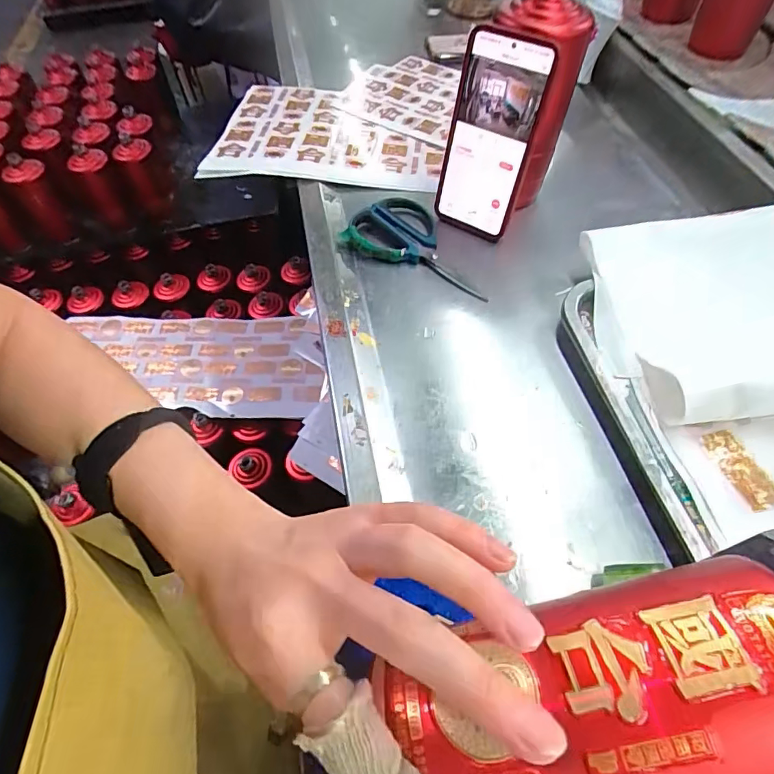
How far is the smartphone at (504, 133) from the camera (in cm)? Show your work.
Edge pixels: (518, 32), (460, 228)
Actual size across the view ≈ 19.2 cm
Size in the image = √((518 − 460)² + (228 − 32)²) = 204 px
Focal length ≈ 480 px
Depth = focal length × actual size ÷ size in the image = 480 × 19.2 ÷ 204 = 45.2 cm
